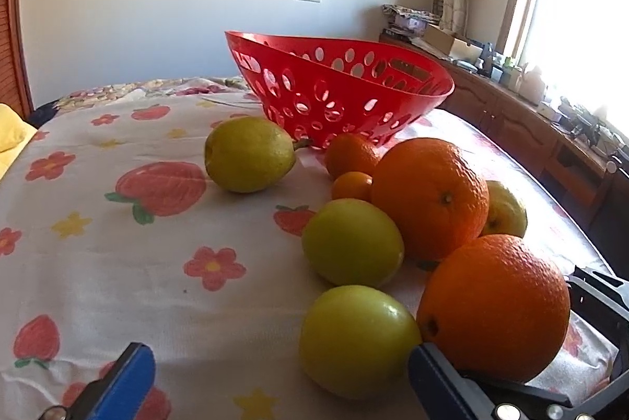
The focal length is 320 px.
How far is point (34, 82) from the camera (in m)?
1.419
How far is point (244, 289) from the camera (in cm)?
18.2
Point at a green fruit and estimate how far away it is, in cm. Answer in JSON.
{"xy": [357, 340], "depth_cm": 11.9}
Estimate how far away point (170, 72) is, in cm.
176.0
